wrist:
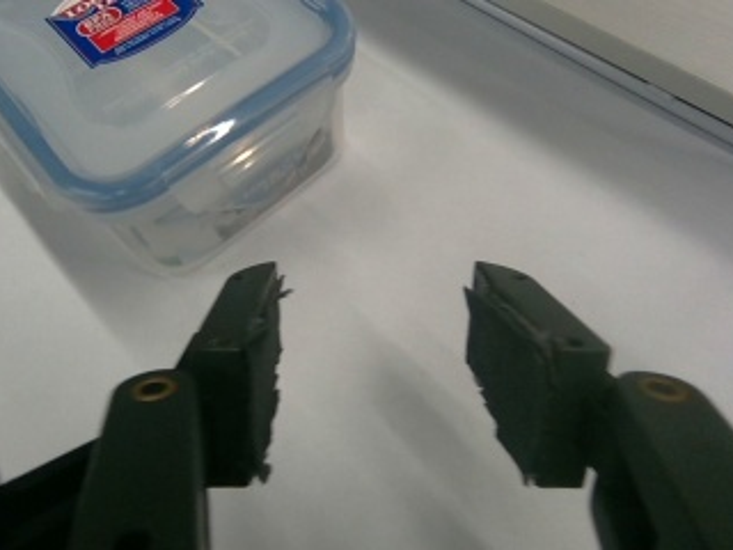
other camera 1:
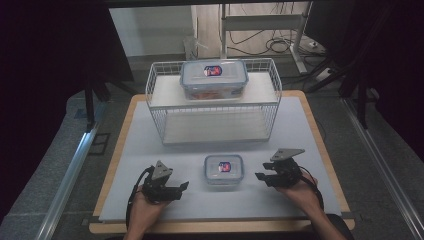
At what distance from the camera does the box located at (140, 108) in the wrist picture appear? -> approximately 12.3 cm
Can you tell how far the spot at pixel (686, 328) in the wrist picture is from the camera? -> approximately 14.9 cm
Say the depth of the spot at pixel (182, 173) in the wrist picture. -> approximately 11.8 cm
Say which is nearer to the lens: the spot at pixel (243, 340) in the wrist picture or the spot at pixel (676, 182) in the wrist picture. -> the spot at pixel (243, 340) in the wrist picture
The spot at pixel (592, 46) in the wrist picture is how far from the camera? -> approximately 18.8 cm
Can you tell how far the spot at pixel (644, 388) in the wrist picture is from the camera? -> approximately 6.9 cm
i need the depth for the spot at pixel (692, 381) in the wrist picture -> approximately 14.2 cm
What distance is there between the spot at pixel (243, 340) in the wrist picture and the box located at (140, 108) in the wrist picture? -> approximately 8.1 cm
